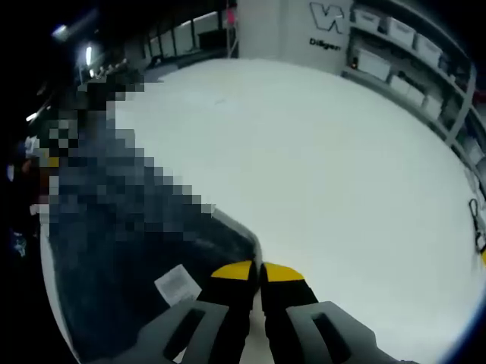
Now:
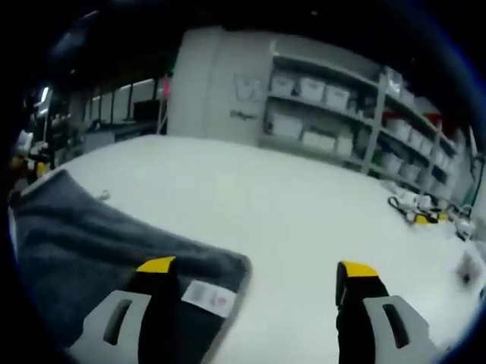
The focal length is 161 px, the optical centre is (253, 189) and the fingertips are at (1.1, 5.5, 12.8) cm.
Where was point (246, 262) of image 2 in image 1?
[255, 249]
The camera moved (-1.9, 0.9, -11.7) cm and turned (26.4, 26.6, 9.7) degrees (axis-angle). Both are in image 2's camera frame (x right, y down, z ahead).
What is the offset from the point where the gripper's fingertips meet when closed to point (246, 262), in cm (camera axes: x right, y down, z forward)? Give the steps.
Same point in image 1: (255, 249)
Lens distortion: small
Corrected for the turn = (255, 249) rotated by (-26.4, -26.6, -9.7) degrees = (183, 384)
Disparity in y = 384 - 262 = 122 px
Pixels from centre = 384 - 189 = 195 px
Depth = (focal length * move down - pixels from centre * move ahead) / disparity = (161 * 0.9 - 195 * (-11.7)) / 122 = (144.9 - (-2281.5)) / 122 = 2426.4 / 122 = 19.9 cm
Right of the camera: about -0.9 cm
Down from the camera: about 9.7 cm
Offset = (right, down, depth) - fingertips = (-0.9, 9.7, 19.9) - (1.1, 5.5, 12.8) = (-2.0, 4.2, 7.1) cm
If I closed now, would that point be between the fingertips? no
